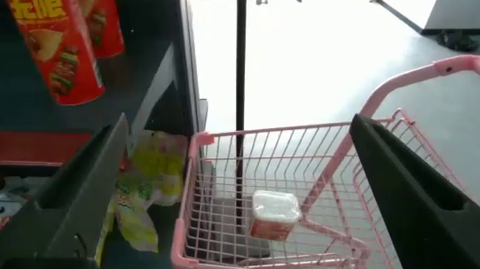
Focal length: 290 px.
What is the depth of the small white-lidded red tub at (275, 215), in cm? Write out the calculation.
True size: about 8.7 cm
Opposite edges: (252, 214), (300, 217)
Size in pixels = sqrt((300 - 252)^2 + (217 - 214)^2) = 48 px
Depth = focal length * true size / size in pixels = 290 * 8.7 / 48 = 52.6 cm
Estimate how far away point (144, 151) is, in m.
0.699
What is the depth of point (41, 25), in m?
0.299
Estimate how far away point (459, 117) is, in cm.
192.0
